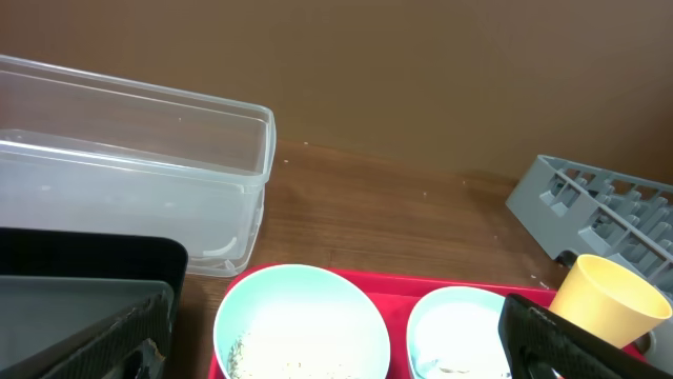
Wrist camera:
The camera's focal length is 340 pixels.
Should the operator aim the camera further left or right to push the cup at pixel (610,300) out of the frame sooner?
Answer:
left
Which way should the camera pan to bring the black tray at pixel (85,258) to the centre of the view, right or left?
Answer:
left
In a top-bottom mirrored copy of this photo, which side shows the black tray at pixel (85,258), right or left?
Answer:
left
